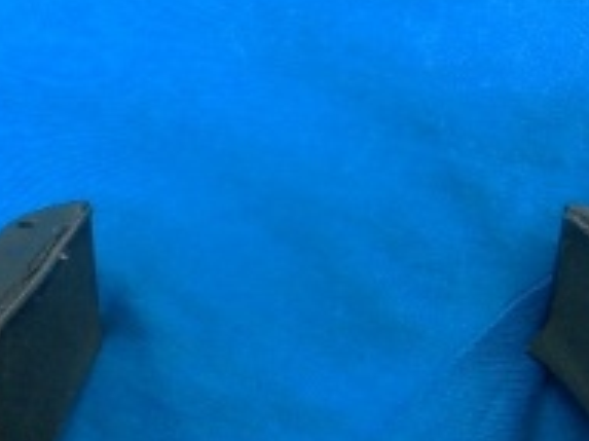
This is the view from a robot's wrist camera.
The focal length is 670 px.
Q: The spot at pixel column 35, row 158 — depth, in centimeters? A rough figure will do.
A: About 11 centimeters from the camera.
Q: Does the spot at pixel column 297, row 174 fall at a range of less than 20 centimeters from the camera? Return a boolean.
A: True
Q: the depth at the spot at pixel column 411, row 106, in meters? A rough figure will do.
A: 0.11 meters, roughly.
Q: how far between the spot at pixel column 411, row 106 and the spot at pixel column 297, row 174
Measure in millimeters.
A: Around 23 millimeters, point to point.
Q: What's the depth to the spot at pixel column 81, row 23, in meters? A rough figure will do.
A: The depth is 0.14 meters.
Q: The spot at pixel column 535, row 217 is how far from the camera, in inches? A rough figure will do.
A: Approximately 4 inches.
